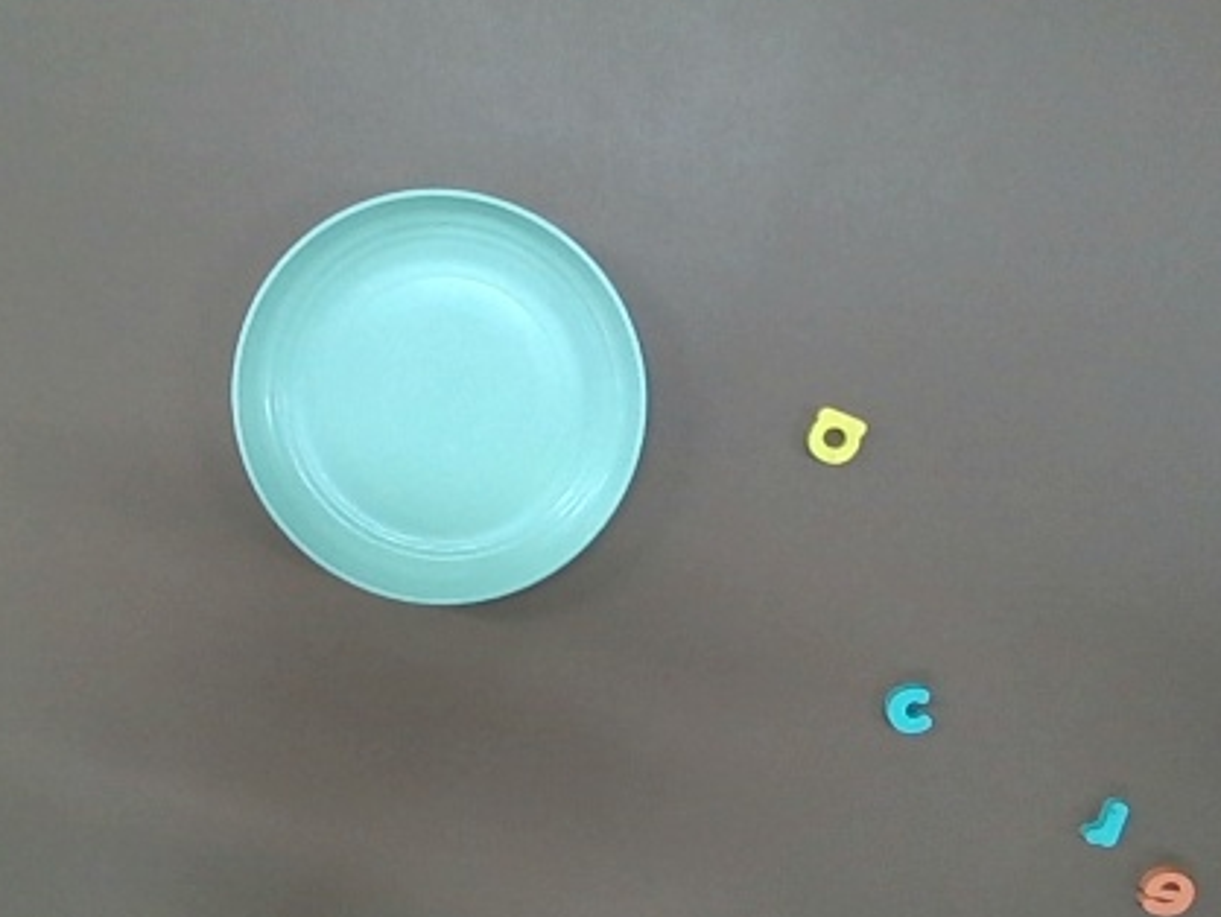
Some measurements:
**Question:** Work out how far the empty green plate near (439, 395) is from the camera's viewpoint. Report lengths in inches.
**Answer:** It's roughly 21.9 in from the lens.

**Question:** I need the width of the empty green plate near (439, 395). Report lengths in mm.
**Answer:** 198 mm, roughly.

